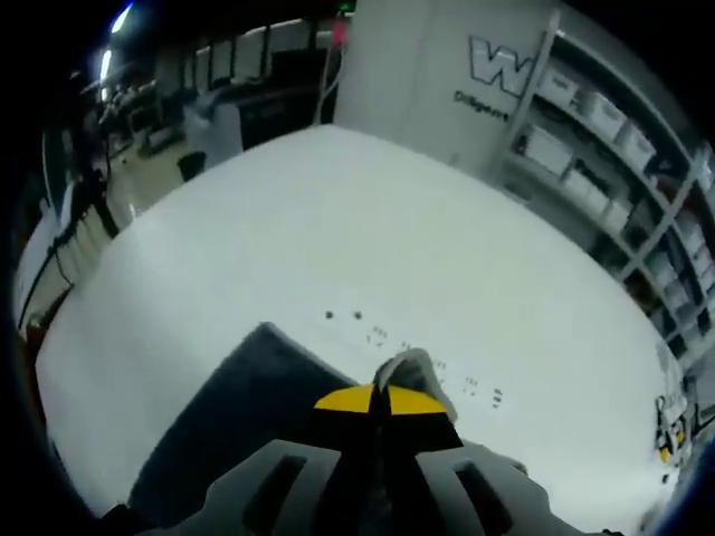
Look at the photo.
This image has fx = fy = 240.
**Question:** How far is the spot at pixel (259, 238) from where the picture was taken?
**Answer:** It's about 12.6 in away.

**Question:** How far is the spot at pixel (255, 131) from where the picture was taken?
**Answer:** It's about 59.2 in away.

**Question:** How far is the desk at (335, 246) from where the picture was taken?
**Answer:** It's about 13.2 in away.

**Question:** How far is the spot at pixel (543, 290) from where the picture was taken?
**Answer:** It's about 14.6 in away.

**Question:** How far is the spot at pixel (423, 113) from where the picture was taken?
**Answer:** It's about 70.7 in away.

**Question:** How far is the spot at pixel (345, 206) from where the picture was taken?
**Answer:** It's about 15.8 in away.

